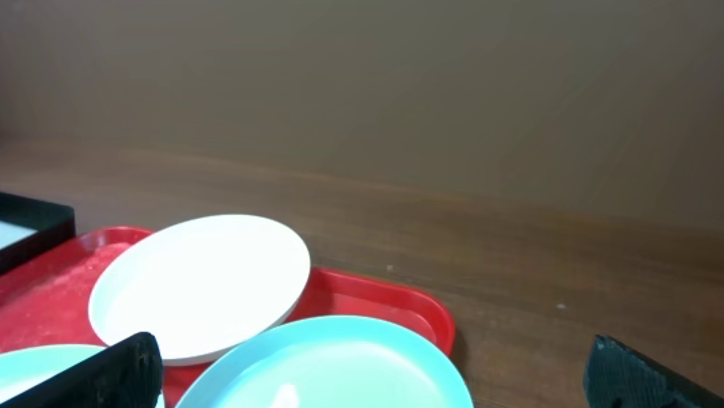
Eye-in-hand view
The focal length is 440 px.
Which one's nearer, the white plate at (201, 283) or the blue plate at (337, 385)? the blue plate
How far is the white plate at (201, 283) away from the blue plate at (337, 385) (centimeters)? 18.5 cm
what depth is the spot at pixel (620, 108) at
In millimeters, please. 511 mm
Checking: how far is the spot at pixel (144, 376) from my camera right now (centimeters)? 9.0 cm
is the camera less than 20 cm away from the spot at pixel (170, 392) no
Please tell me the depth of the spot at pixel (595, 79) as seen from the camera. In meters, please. 0.507 m
